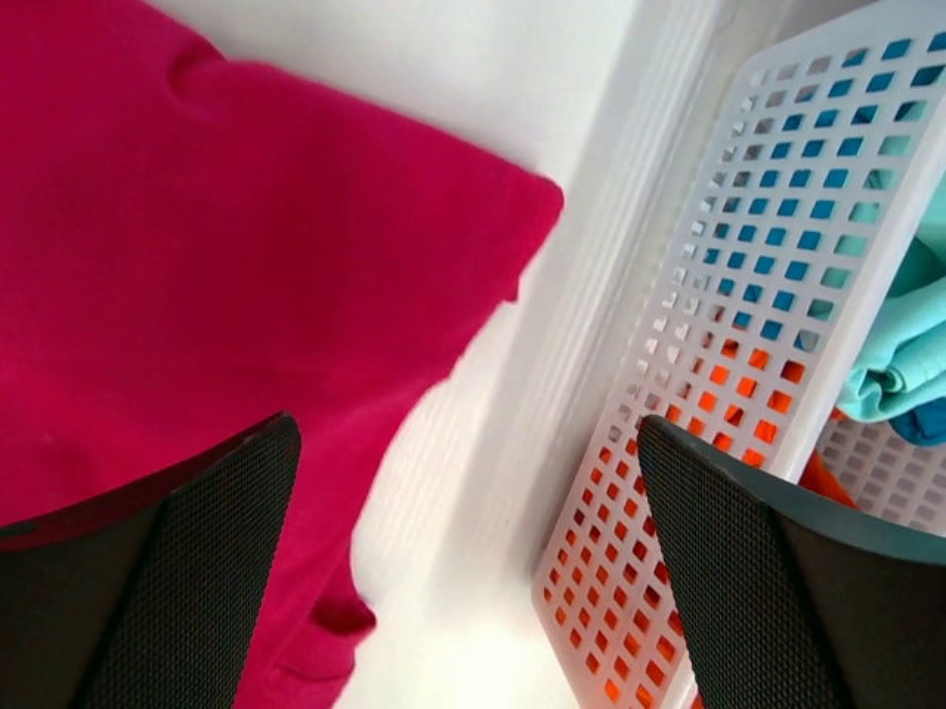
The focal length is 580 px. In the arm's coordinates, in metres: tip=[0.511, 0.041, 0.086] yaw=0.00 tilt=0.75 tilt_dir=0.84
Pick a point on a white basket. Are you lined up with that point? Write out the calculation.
White basket: pixel (787, 247)
Spot straight below the gripper: (373, 354)
Gap right in the image ≈ 0.124 m
Gap up in the image ≈ 0.037 m
Image right, in the arm's axes = (cos(yaw), sin(yaw)) = (cos(0.00), sin(0.00)) = (1.000, 0.000)
Image up, in the arm's axes = (-sin(yaw), cos(yaw)) = (0.000, 1.000)
Move = gap right · image right + gap up · image up = 0.124 · (1.000, 0.000) + 0.037 · (0.000, 1.000) = (0.124, 0.037) m
New position = tip + move = (0.511, 0.041) + (0.124, 0.037) = (0.635, 0.078) m
Distance to move = √(0.124² + 0.037²) = 0.129 m
Lined up (within 0.02 m)? 0.129 ≥ 0.02, so no
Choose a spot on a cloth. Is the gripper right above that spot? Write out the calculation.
Cloth: pixel (238, 244)
Spot straight below the gripper: (373, 354)
Gap right in the image ≈ -0.038 m
Gap up in the image ≈ 0.040 m
Image right, in the arm's axes = (cos(yaw), sin(yaw)) = (cos(0.00), sin(0.00)) = (1.000, 0.000)
Image up, in the arm's axes = (-sin(yaw), cos(yaw)) = (0.000, 1.000)
Move = gap right · image right + gap up · image up = -0.038 · (1.000, 0.000) + 0.040 · (0.000, 1.000) = (-0.038, 0.040) m
New position = tip + move = (0.511, 0.041) + (-0.038, 0.040) = (0.473, 0.081) m
Distance to move = √((-0.038)² + 0.040²) = 0.055 m
Lined up (within 0.02 m)? 0.055 ≥ 0.02, so no
